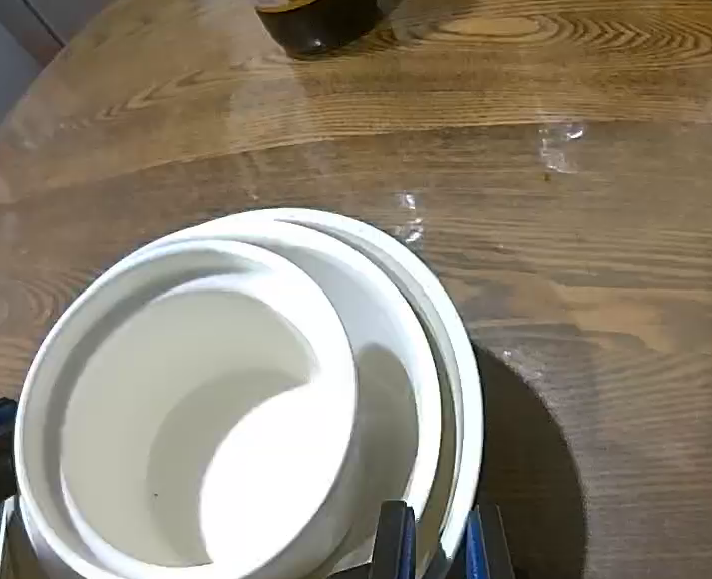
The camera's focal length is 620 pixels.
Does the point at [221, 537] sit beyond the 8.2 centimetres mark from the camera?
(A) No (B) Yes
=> B
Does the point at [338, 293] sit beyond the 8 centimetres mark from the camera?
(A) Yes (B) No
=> A
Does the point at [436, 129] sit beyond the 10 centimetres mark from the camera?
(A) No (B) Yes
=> B
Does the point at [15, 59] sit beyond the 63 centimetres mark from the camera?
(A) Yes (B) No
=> A
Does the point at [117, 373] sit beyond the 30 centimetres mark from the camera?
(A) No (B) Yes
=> A
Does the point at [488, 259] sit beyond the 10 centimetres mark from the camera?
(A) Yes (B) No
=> A
